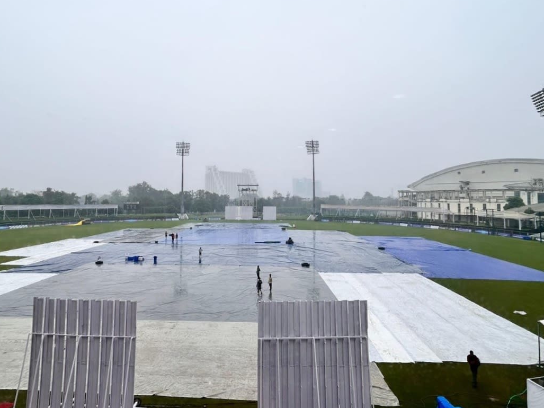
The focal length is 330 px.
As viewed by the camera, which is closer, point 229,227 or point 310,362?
point 310,362

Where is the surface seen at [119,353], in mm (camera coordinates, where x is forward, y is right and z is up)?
(6531, -3157, -3085)

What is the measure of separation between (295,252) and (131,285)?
17183mm

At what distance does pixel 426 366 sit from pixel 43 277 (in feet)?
72.5

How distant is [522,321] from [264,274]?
45.3 feet

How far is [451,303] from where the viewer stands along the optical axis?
16.8 metres

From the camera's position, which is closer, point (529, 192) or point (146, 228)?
point (146, 228)

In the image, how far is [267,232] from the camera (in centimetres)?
5129

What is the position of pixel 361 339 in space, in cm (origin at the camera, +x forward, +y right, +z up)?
(693, 184, -285)

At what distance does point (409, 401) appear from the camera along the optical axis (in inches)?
324

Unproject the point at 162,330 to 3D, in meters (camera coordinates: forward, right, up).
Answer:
(12.45, -4.27, -4.96)

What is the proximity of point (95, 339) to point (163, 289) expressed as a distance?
1225 cm

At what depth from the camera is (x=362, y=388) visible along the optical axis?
681 centimetres

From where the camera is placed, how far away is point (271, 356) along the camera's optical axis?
673 centimetres

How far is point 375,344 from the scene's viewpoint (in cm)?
1196

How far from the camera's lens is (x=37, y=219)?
2585 inches

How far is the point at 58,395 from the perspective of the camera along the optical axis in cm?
650

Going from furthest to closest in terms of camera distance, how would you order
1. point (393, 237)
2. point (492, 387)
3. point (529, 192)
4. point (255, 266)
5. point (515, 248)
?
point (529, 192) > point (393, 237) > point (515, 248) > point (255, 266) > point (492, 387)

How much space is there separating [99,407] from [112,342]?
1.34 metres

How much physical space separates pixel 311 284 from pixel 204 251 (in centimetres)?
1533

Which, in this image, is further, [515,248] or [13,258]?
[515,248]

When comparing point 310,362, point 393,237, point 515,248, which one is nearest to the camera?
point 310,362

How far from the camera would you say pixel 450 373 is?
979 centimetres
